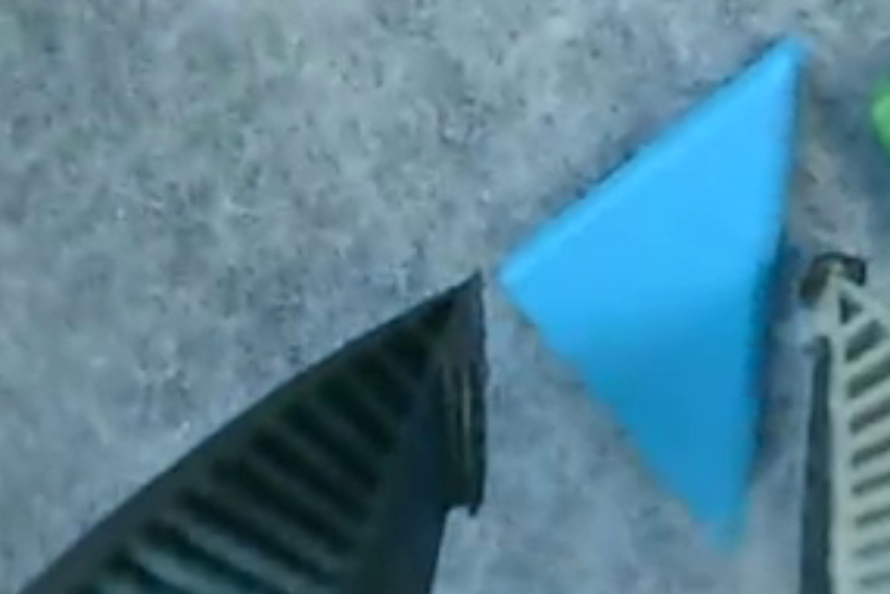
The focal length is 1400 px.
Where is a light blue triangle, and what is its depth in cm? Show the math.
Pixel: (645, 284)
Opposite edges: (511, 257), (770, 292)
Apparent size = sqrt((770 - 511)**2 + (292 - 257)**2) = 261 px
Real size ~ 2.3 cm
Depth = focal length * real size / apparent size = 1400 * 2.3 / 261 = 12.3 cm
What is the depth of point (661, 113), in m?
0.133
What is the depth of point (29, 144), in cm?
16.3
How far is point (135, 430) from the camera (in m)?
0.165
